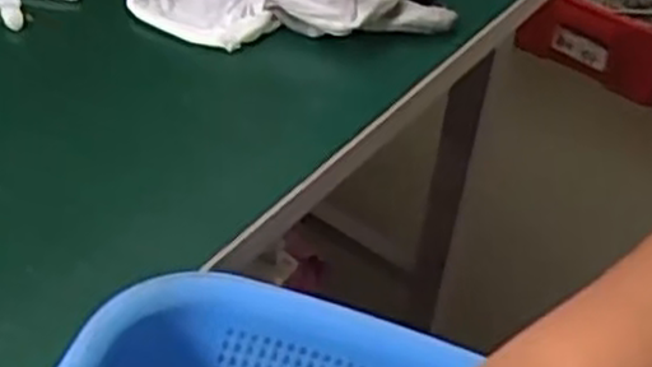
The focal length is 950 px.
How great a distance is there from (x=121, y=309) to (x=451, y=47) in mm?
221

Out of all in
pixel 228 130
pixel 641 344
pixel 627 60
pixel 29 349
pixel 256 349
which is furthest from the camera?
pixel 627 60

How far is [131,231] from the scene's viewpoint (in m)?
0.374

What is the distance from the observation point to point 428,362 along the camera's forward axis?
0.364m

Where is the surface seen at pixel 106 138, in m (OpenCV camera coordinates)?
(-0.096, -0.020, 0.418)

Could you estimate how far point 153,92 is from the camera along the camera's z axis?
0.438 metres

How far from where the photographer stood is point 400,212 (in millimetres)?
1108

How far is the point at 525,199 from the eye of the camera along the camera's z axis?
1602 millimetres

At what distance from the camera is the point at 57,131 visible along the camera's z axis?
1.377 ft

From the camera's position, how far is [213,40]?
453 mm

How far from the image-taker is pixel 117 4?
1.555 ft

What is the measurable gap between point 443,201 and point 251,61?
2.241 ft

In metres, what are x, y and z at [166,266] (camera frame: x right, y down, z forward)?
(-0.059, 0.031, 0.356)

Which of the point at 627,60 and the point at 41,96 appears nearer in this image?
the point at 41,96

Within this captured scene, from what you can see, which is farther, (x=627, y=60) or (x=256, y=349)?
(x=627, y=60)

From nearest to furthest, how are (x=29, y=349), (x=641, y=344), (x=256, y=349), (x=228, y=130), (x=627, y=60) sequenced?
(x=641, y=344)
(x=29, y=349)
(x=256, y=349)
(x=228, y=130)
(x=627, y=60)

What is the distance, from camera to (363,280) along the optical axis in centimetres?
114.9

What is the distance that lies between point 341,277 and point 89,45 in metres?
0.707

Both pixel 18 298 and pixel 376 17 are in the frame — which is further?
pixel 376 17

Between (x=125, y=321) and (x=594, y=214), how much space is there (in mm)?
1399

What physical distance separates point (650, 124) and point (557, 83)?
7.40 inches

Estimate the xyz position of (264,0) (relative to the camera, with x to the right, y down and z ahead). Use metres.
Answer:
(-0.030, -0.090, 0.462)

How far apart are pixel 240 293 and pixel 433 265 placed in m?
0.829
